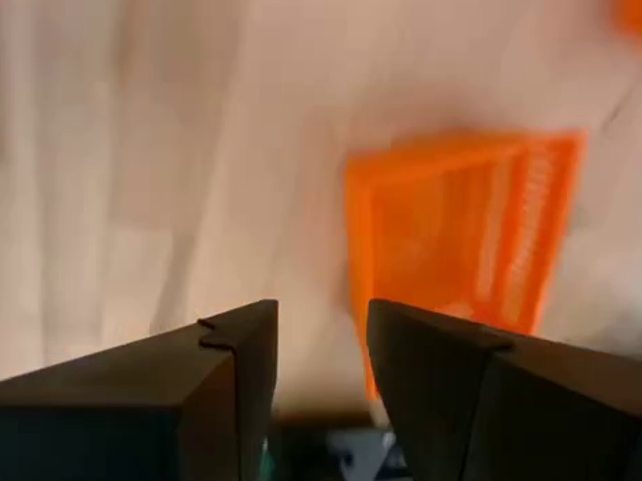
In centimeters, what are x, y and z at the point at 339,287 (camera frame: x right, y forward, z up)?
(1.2, 30.8, -3.2)

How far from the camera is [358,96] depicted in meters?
0.256

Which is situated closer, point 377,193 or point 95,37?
point 95,37

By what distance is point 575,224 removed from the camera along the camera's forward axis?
353 mm

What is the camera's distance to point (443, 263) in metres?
0.321

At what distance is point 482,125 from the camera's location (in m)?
0.290

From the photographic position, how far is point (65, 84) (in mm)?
205

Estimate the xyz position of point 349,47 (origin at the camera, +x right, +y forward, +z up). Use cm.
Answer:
(1.5, 24.3, 10.5)

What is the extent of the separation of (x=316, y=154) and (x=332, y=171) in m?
0.016

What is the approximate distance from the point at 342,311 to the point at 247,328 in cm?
24.7

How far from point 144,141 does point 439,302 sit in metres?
0.231

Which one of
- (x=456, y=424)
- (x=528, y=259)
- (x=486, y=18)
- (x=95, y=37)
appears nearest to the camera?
(x=456, y=424)

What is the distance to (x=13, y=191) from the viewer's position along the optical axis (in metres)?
0.216

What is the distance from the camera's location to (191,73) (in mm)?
222

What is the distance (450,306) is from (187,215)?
0.205m

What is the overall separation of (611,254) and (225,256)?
31.5cm

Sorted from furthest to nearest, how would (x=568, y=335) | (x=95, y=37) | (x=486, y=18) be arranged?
(x=568, y=335) → (x=486, y=18) → (x=95, y=37)

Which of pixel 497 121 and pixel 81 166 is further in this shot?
pixel 497 121

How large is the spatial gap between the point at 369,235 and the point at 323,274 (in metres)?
0.056

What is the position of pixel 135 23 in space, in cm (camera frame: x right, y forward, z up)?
(-8.9, 20.5, 10.3)

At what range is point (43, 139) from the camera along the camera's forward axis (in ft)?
0.692

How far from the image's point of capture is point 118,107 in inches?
8.54

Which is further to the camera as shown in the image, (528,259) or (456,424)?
(528,259)
